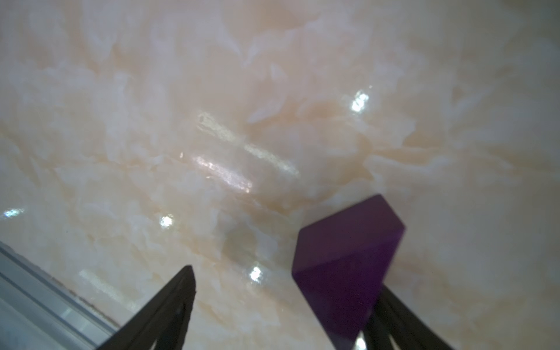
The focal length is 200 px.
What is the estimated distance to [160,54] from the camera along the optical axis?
0.098 meters

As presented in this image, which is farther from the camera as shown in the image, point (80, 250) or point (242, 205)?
point (80, 250)

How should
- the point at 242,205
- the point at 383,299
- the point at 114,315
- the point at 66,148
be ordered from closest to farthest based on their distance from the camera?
the point at 383,299 < the point at 242,205 < the point at 66,148 < the point at 114,315

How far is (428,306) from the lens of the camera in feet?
0.303

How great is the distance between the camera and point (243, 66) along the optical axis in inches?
3.53

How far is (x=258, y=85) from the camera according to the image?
90 mm

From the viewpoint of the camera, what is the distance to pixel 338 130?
86mm

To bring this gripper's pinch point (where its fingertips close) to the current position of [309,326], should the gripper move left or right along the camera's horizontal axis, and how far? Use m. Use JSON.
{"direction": "right", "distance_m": 0.020}

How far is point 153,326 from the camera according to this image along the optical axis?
65mm

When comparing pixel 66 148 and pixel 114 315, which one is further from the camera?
pixel 114 315

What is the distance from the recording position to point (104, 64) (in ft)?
0.349

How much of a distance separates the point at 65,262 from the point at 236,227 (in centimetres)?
15.0

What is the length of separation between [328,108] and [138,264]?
151 millimetres

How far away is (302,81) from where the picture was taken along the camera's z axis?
85 millimetres

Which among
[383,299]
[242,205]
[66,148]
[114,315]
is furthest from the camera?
[114,315]

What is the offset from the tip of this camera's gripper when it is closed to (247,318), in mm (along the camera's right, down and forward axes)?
(-17, 35, 24)

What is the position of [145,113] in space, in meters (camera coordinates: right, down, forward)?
(-0.070, -0.028, 0.107)

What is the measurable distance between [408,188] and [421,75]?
4.2 cm

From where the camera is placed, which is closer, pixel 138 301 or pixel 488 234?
pixel 488 234

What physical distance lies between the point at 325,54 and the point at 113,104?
0.379 ft

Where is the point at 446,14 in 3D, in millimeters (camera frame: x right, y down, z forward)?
(62, -51, 70)

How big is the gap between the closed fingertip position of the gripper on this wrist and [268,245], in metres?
0.016

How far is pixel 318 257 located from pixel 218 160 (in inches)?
2.54

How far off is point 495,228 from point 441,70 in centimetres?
6.4

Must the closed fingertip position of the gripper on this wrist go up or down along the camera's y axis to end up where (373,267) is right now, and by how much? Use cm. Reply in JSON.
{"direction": "up", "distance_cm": 1.9}

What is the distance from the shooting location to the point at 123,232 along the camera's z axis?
0.422 ft

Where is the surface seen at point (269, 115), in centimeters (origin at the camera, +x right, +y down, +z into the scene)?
(-0.2, -2.3, 9.1)
